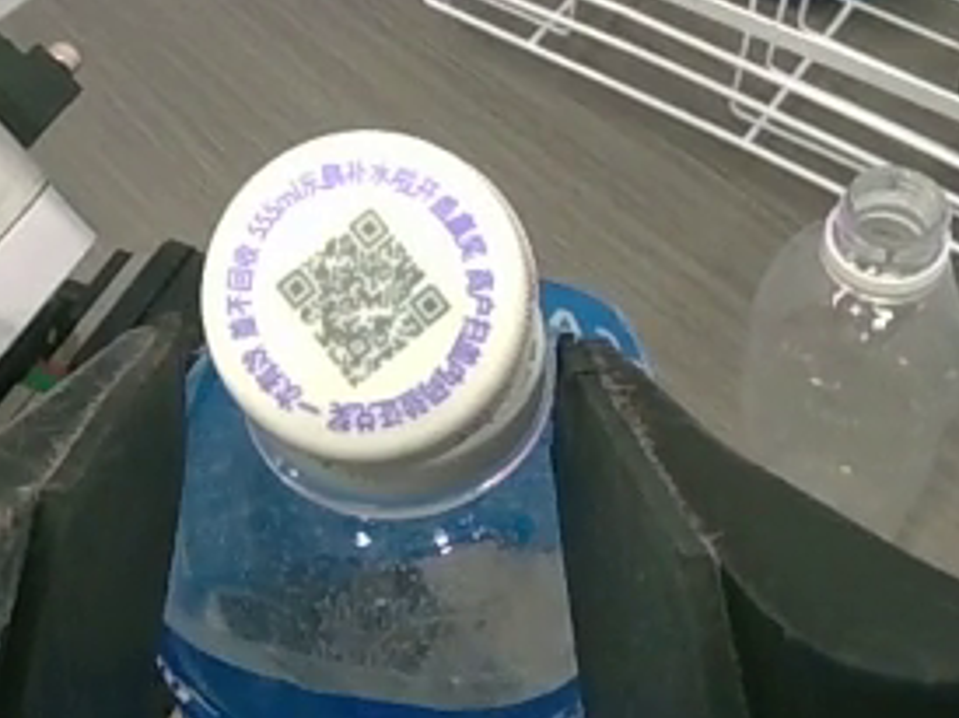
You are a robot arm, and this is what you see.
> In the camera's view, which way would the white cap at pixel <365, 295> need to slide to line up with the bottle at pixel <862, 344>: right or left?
right
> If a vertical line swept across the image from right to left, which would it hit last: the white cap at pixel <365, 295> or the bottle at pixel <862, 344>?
the white cap
